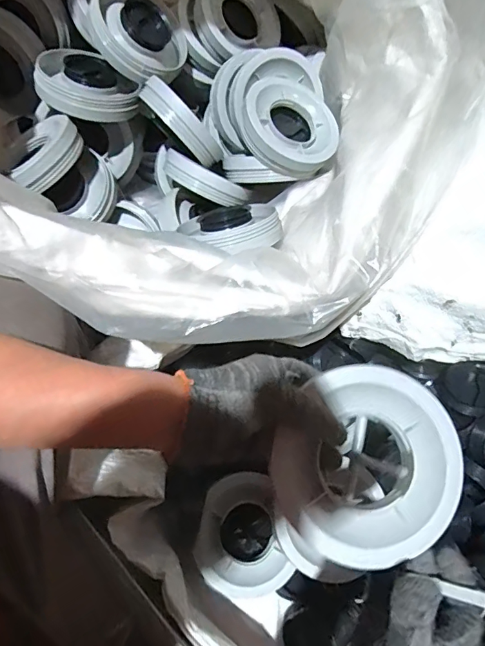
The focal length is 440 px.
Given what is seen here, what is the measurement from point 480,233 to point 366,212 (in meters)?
0.141

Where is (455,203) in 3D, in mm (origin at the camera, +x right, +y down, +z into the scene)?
(231, -130, 476)

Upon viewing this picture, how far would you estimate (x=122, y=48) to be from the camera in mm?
593

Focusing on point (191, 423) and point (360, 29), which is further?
point (360, 29)

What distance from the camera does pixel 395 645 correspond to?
0.884 ft

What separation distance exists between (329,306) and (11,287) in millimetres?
274

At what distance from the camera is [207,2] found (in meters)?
0.614

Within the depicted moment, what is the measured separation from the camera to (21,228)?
1.159 ft

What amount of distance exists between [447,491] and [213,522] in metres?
0.310

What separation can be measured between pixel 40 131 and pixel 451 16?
0.525 m

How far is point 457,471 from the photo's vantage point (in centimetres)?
31.4

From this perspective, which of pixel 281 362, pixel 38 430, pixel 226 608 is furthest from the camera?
pixel 226 608

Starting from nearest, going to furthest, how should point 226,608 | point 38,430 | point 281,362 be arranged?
point 38,430
point 281,362
point 226,608

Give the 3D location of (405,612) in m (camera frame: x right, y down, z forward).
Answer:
(0.101, 0.179, 0.274)

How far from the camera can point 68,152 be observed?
522 millimetres

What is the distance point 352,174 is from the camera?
18.55 inches

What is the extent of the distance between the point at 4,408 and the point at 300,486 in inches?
7.92

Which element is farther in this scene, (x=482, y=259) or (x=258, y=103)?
(x=258, y=103)

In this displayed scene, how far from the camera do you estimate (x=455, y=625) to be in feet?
0.992

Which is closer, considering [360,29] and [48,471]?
[48,471]

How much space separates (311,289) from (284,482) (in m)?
0.191

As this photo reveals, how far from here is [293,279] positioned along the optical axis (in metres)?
0.436

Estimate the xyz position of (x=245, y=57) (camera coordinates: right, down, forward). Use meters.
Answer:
(0.004, -0.354, 0.583)
